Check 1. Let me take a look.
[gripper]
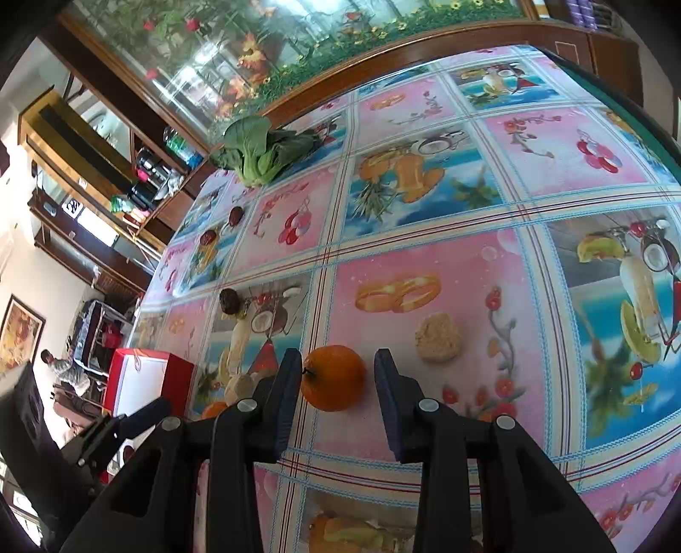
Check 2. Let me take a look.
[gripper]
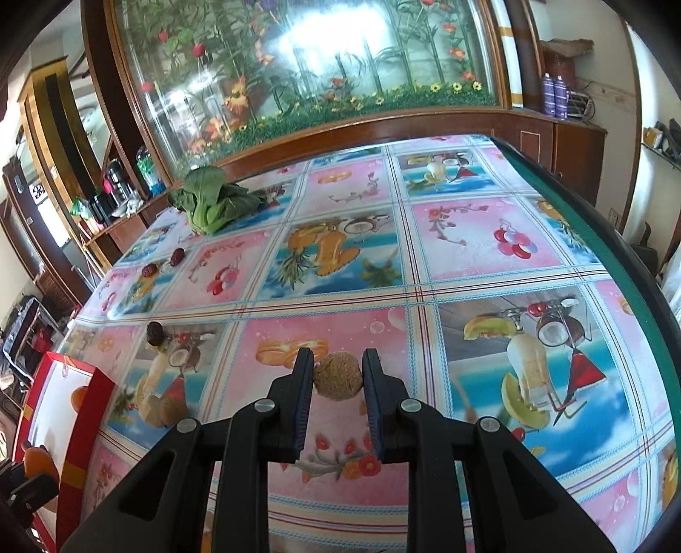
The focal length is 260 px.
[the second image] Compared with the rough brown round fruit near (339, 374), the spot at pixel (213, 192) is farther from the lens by 21.1 cm.
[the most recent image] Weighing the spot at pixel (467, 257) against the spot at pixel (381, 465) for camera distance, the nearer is the spot at pixel (381, 465).
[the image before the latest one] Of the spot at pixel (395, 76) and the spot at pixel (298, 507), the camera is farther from the spot at pixel (395, 76).
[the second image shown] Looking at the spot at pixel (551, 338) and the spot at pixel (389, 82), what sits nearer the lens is the spot at pixel (551, 338).
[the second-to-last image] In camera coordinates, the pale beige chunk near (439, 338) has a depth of 11.5 cm.
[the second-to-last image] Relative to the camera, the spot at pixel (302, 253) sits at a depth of 21.9 cm.
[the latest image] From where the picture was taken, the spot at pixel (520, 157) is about 30.6 cm away.
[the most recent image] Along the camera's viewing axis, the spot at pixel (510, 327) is 14.1 cm out.
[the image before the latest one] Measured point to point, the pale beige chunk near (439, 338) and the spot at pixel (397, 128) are 24.6 cm apart.
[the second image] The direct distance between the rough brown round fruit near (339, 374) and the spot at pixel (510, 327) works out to 11.4 cm.
